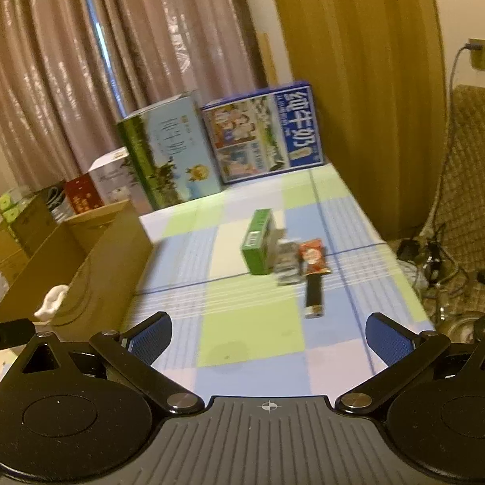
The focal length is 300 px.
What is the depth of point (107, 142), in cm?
152.6
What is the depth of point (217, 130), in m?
0.716
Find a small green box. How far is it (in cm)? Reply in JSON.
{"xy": [255, 249], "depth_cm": 46.5}
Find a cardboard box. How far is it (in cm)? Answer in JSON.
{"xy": [98, 250], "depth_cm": 43.7}
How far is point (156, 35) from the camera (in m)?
1.220
